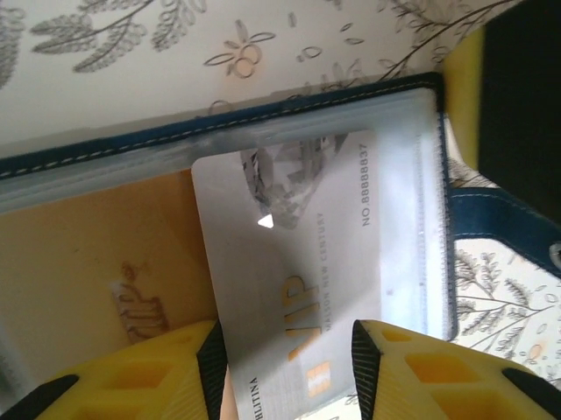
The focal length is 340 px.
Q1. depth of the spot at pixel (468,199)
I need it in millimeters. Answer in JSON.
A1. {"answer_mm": 127}

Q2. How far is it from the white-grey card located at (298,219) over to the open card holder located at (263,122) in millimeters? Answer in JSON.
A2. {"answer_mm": 28}

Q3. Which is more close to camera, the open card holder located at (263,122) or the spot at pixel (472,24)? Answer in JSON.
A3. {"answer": "open card holder located at (263,122)"}

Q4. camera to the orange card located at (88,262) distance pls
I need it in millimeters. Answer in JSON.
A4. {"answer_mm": 78}

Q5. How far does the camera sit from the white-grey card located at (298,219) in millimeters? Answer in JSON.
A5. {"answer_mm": 93}

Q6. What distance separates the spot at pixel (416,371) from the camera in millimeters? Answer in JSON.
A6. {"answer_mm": 70}

